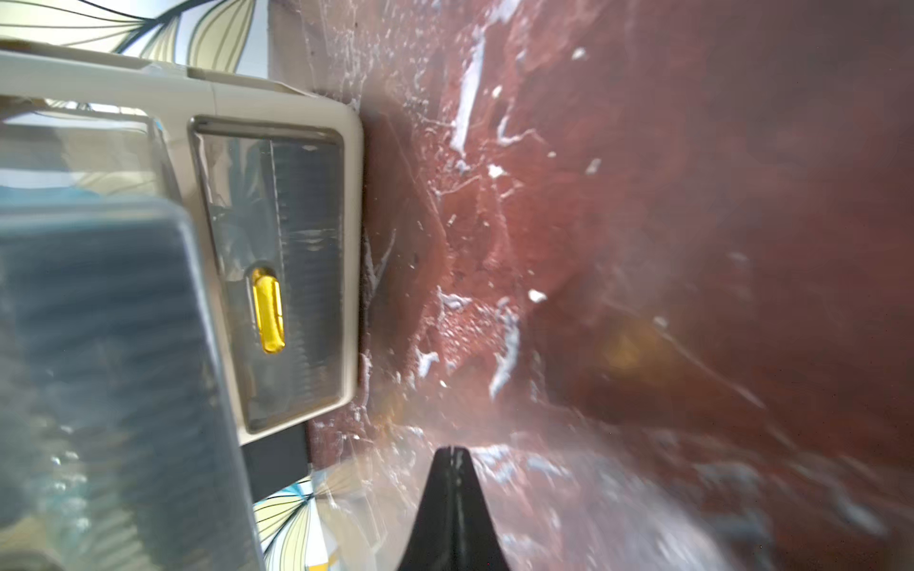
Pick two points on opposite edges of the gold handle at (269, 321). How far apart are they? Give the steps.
True size ≈ 4.9 cm
Edges: (264, 271), (273, 353)
Apparent size = √((273 − 264)² + (353 − 271)²) = 82 px
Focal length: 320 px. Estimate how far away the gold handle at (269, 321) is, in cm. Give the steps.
Distance = focal length × true size / apparent size = 320 × 4.9 / 82 = 19.1 cm
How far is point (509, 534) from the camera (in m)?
0.129
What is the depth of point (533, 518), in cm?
11.5
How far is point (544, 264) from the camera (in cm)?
9.5
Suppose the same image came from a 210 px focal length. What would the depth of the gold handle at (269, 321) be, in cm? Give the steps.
Distance = focal length × true size / apparent size = 210 × 4.9 / 82 = 12.5 cm
